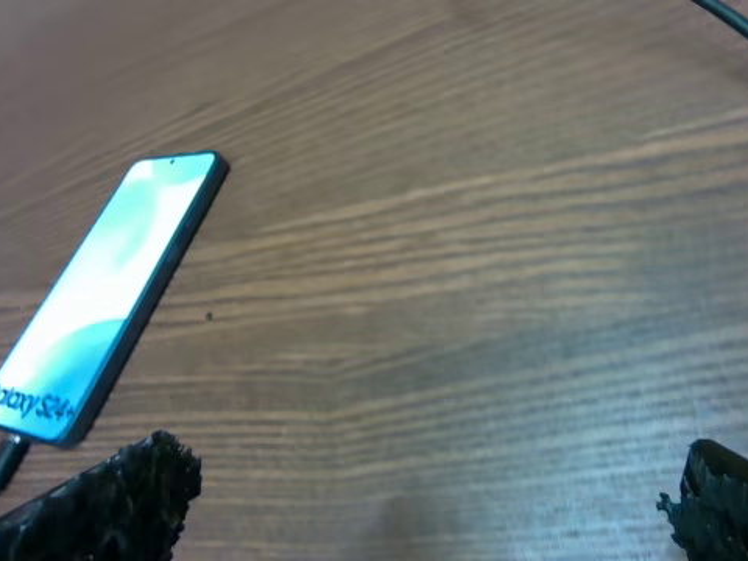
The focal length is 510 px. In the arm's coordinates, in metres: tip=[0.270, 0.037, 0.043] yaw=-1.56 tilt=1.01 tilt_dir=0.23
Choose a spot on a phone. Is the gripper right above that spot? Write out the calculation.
Phone: at (41, 402)
Spot straight below the gripper: (506, 504)
Error right in the picture ≈ -0.205 m
Error up in the picture ≈ 0.047 m
Picture right, in the arm's axes = (cos(yaw), sin(yaw)) = (cos(-1.56), sin(-1.56)) = (0.011, -1.000)
Picture up, in the arm's axes = (-sin(yaw), cos(yaw)) = (1.000, 0.011)
Move = error right * picture right + error up * picture up = -0.205 * (0.011, -1.000) + 0.047 * (1.000, 0.011) = (0.045, 0.206) m
Target = tip + move = (0.270, 0.037) + (0.045, 0.206) = (0.315, 0.243) m
Distance to move = sqrt(0.045^2 + 0.206^2) = 0.211 m
Lined up (within 0.02 m)? 0.211 >= 0.02, so no
